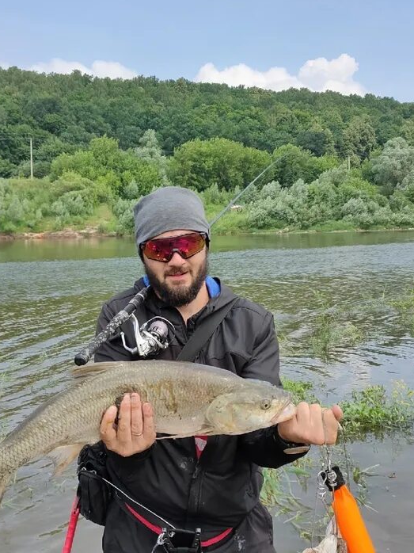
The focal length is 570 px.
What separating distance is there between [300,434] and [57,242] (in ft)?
188

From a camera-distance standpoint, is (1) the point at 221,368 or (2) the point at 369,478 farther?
(2) the point at 369,478

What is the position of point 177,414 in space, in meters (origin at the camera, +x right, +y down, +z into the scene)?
(-0.15, 0.71, 2.91)

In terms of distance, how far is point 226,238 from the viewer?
60.3m

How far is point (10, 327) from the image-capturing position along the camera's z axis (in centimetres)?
1663

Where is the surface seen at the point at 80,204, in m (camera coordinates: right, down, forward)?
(-15.62, -8.92, 68.98)

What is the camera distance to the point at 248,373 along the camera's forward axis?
10.5 ft

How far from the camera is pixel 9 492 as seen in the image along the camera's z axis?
672 cm

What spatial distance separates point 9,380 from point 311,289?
1464 cm

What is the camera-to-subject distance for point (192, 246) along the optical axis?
3189mm

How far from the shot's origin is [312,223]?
6850 cm

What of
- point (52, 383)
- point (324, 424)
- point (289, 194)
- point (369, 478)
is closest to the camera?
point (324, 424)

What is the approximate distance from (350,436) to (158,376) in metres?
5.77

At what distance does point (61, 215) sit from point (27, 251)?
21.7m

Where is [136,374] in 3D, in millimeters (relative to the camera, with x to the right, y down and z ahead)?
(-368, 509, 2938)

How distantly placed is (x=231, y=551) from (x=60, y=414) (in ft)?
3.75

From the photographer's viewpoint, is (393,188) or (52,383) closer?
(52,383)

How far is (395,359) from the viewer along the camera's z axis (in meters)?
12.3

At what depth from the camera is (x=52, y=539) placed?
573cm

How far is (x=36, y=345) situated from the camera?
47.0ft

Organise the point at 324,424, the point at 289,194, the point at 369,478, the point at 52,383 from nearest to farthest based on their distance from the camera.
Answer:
the point at 324,424, the point at 369,478, the point at 52,383, the point at 289,194

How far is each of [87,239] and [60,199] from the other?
11296 mm

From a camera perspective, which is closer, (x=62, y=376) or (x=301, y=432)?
(x=301, y=432)
